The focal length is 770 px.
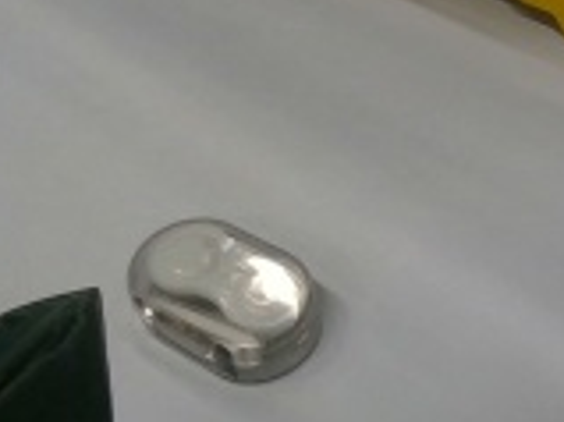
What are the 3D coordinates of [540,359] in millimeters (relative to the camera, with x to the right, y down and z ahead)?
(78, 45, 223)

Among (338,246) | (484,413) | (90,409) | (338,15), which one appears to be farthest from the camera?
(338,15)

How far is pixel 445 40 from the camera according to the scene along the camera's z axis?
1.107ft

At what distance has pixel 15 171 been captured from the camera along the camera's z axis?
317mm

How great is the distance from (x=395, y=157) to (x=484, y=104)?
0.150 ft

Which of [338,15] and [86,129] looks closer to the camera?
[86,129]

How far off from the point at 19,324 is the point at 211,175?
219mm

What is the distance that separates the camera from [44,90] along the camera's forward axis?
0.351m

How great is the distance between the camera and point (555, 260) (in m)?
0.248

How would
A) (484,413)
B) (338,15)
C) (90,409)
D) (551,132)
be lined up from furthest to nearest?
(338,15), (551,132), (484,413), (90,409)

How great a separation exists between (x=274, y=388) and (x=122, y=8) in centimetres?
22.9

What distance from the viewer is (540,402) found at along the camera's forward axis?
0.701 ft

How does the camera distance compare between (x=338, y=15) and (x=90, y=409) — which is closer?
(x=90, y=409)

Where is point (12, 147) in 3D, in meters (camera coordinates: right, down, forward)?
(-0.107, -0.025, 0.328)

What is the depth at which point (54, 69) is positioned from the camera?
361mm

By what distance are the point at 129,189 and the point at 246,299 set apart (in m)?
0.089

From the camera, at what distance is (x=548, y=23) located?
0.335m

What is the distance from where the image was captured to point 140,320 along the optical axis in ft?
0.844

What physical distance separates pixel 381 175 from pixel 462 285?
5.8 cm

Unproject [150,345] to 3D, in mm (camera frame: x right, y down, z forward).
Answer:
(-41, 43, 249)

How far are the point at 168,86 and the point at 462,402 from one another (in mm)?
192

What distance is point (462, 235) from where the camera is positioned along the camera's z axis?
0.261 m
